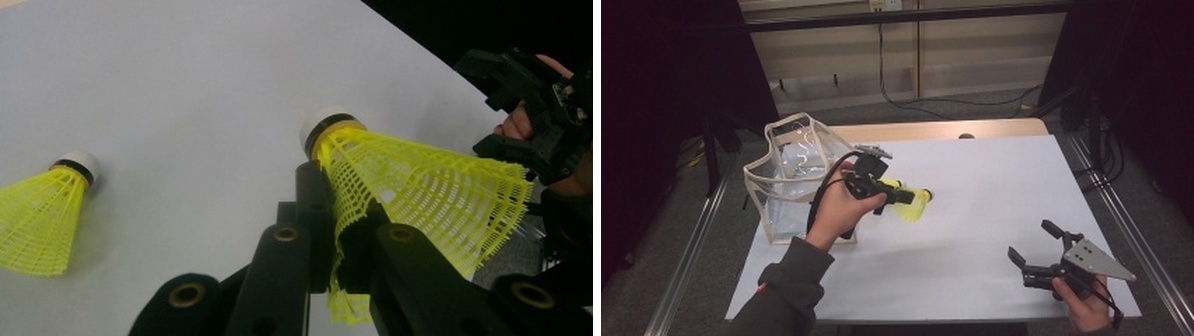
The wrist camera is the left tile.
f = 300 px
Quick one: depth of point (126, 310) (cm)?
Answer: 19.7 cm from the camera.
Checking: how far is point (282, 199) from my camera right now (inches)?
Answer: It's roughly 10.7 in from the lens.
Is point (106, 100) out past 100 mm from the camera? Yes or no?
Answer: Yes
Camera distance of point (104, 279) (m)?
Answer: 0.201 m or so.
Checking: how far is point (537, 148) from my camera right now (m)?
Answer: Point (537, 148) sits about 0.253 m away.
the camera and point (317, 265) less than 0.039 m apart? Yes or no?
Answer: No
